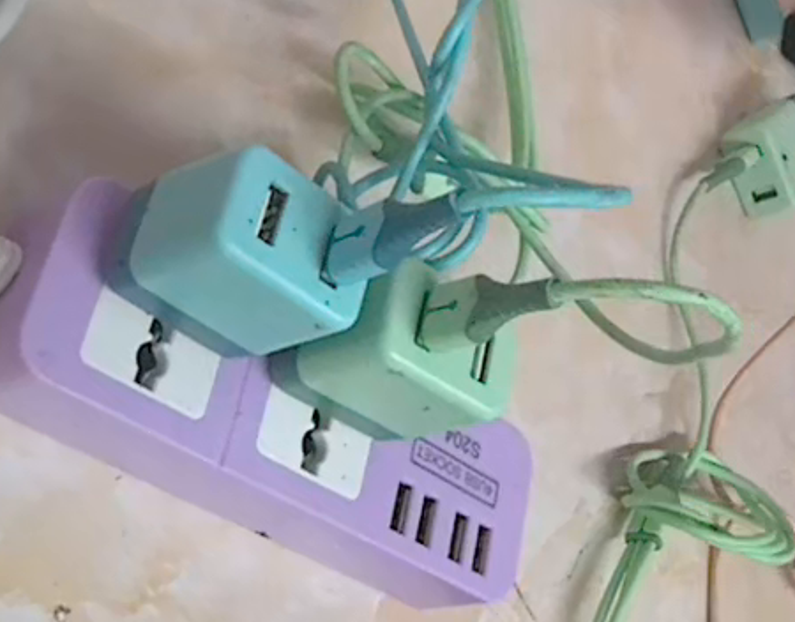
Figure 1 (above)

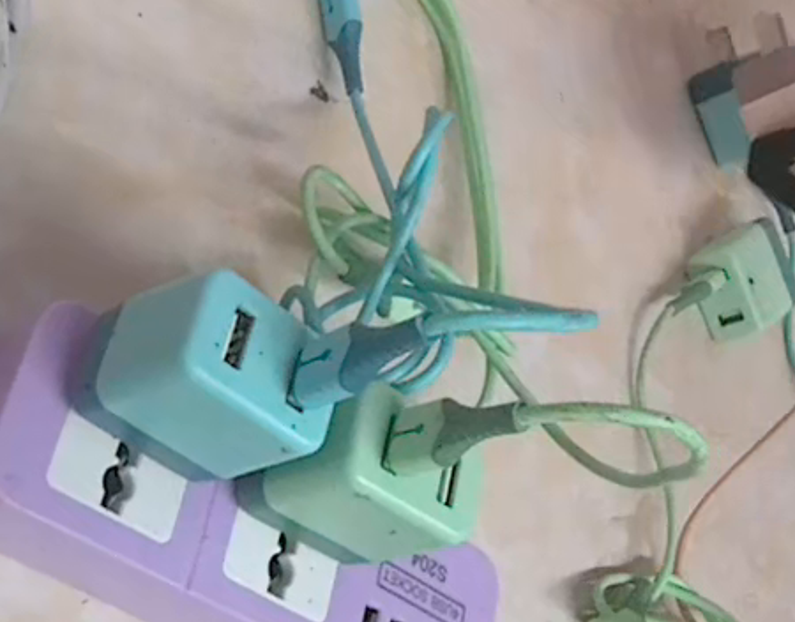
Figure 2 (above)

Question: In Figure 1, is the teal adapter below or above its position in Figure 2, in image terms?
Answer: Above.

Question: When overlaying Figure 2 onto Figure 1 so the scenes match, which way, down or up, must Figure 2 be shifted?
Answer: Up.

